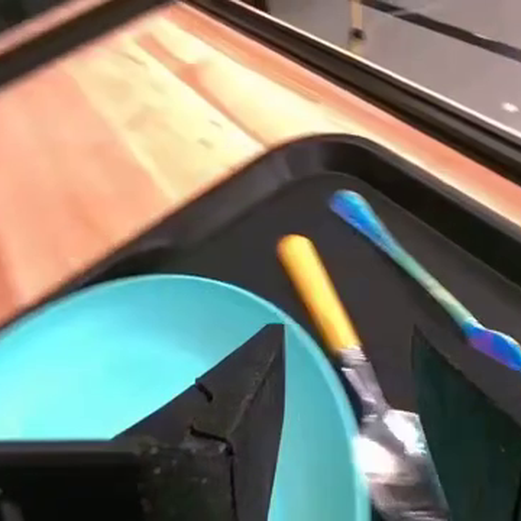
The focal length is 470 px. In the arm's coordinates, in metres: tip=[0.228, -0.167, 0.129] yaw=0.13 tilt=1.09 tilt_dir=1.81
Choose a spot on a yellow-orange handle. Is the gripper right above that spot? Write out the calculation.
Yellow-orange handle: at (301, 261)
Spot straight below the gripper: (395, 499)
Gap right in the image ≈ -0.043 m
Gap up in the image ≈ 0.142 m
Image right, in the arm's axes = (cos(yaw), sin(yaw)) = (cos(0.13), sin(0.13)) = (0.992, 0.130)
Image up, in the arm's axes = (-sin(yaw), cos(yaw)) = (-0.130, 0.992)
Move = gap right · image right + gap up · image up = -0.043 · (0.992, 0.130) + 0.142 · (-0.130, 0.992) = (-0.061, 0.135) m
Goal = tip + move = (0.228, -0.167) + (-0.061, 0.135) = (0.167, -0.032) m
Length of the move = √((-0.061)² + 0.135²) = 0.148 m
Lined up (within 0.02 m)? 0.148 ≥ 0.02, so no
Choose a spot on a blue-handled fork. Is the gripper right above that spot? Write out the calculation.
Blue-handled fork: at (365, 225)
Spot straight below the gripper: (395, 499)
Gap right in the image ≈ 0.000 m
Gap up in the image ≈ 0.168 m
Image right, in the arm's axes = (cos(yaw), sin(yaw)) = (cos(0.13), sin(0.13)) = (0.992, 0.130)
Image up, in the arm's axes = (-sin(yaw), cos(yaw)) = (-0.130, 0.992)
Move = gap right · image right + gap up · image up = 0.000 · (0.992, 0.130) + 0.168 · (-0.130, 0.992) = (-0.022, 0.167) m
Goal = tip + move = (0.228, -0.167) + (-0.022, 0.167) = (0.206, 0.000) m
Length of the move = √((-0.022)² + 0.167²) = 0.168 m
Lined up (within 0.02 m)? 0.168 ≥ 0.02, so no
